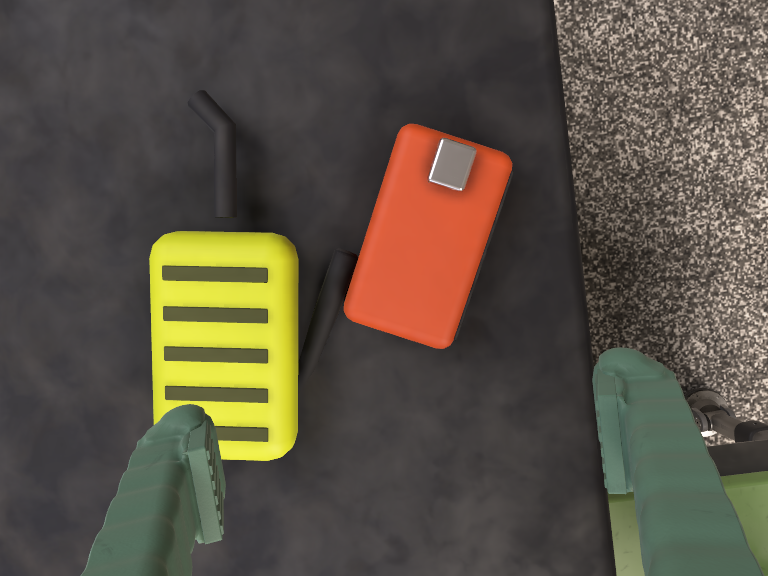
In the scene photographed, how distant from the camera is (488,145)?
417mm

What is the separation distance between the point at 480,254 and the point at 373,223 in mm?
74

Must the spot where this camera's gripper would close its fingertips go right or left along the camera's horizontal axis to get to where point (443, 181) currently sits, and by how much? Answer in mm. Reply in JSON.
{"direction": "right", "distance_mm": 30}

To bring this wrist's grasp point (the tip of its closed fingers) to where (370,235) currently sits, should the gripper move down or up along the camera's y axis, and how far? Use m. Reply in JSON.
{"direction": "up", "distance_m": 0.088}

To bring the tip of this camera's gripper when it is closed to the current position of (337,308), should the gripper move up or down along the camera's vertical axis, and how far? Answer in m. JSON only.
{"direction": "up", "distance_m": 0.039}

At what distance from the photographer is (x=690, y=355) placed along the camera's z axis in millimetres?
1170

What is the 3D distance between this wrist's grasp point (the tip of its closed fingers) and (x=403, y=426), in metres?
0.221

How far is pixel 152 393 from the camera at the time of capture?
17.56 inches

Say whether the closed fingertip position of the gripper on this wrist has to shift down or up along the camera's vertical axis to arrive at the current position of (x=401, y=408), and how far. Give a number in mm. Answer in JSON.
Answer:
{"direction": "down", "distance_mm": 36}

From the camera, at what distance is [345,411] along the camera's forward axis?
0.442m

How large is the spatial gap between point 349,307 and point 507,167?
0.457 feet

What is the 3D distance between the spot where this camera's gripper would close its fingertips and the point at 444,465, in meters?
0.234

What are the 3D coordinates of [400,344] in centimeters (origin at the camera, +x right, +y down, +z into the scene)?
(1.2, 4.2, 43.5)

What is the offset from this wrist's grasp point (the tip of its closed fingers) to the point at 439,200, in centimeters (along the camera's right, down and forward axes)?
(2.8, -11.1, 16.0)

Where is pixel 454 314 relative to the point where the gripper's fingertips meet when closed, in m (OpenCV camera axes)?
(0.039, -0.036, 0.169)

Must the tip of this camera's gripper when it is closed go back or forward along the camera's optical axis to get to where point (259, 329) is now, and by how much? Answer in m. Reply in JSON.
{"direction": "forward", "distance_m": 0.164}

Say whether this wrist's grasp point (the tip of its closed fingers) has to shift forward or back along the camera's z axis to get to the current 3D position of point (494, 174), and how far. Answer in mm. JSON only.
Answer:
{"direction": "forward", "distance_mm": 157}

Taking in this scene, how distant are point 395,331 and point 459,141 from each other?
0.436 ft

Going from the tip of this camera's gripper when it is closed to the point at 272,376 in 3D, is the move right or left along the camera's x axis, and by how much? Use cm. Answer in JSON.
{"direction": "left", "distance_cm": 8.3}

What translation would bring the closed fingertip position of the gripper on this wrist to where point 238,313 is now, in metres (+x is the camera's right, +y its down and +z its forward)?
(-0.104, -0.037, 0.161)
